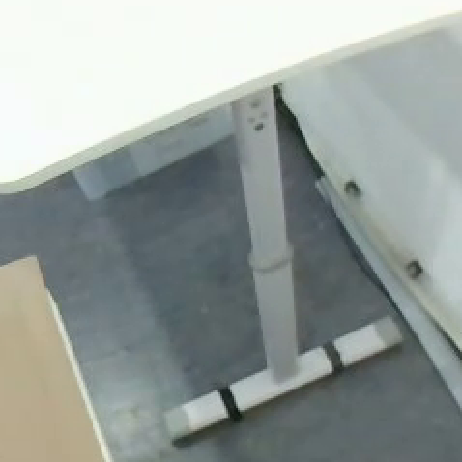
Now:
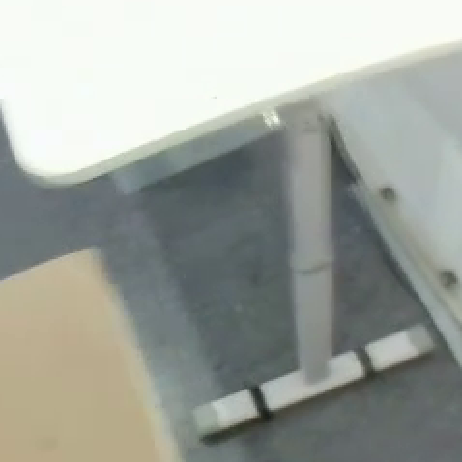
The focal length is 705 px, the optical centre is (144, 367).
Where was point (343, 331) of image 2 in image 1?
[310, 327]
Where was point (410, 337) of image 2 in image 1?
[378, 330]
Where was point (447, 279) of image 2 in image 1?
[413, 270]
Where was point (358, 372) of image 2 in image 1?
[326, 367]
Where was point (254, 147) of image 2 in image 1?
[220, 147]
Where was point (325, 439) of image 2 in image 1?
[298, 436]
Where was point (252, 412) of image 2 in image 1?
[222, 413]
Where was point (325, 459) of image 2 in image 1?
[298, 456]
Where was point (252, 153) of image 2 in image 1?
[218, 153]
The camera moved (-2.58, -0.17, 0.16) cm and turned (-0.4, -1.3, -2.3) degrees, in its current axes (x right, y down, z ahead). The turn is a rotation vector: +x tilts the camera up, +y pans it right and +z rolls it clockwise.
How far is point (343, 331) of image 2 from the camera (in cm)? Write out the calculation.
Same point in image 1: (310, 327)
Lens distortion: too large to triangulate
Depth ≈ 128.0 cm
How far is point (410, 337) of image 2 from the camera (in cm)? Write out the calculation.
Same point in image 1: (378, 330)
Lens distortion: too large to triangulate
Depth ≈ 123.6 cm
